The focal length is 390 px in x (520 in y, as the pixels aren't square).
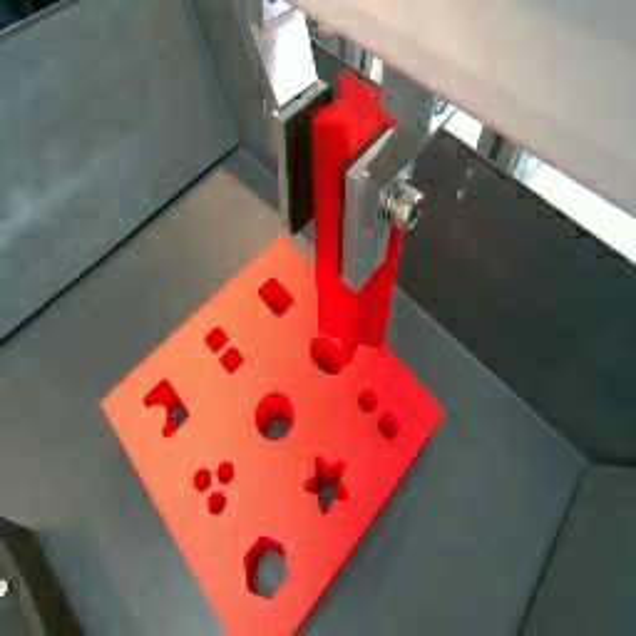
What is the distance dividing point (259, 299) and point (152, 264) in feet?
0.559

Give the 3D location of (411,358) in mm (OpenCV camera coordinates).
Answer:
(114, 35, 441)

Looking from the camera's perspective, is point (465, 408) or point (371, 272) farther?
point (465, 408)

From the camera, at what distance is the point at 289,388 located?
0.371 m

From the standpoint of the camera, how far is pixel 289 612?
0.295 meters

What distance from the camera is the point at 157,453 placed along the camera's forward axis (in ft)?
1.124

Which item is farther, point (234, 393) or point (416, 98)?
point (234, 393)

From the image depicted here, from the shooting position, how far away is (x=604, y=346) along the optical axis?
1.057 ft

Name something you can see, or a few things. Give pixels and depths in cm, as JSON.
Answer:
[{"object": "red block", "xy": [252, 436], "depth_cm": 35.0}]

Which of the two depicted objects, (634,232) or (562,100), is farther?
(634,232)

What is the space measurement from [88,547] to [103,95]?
1.265 ft

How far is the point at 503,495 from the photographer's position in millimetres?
381

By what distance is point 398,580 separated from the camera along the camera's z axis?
0.349 m

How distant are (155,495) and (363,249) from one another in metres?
0.279

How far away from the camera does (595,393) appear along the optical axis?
352 millimetres

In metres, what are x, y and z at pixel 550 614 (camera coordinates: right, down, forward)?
(0.201, 0.188, 0.323)

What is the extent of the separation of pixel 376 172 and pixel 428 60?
1.64 inches

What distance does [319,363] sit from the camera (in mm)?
411
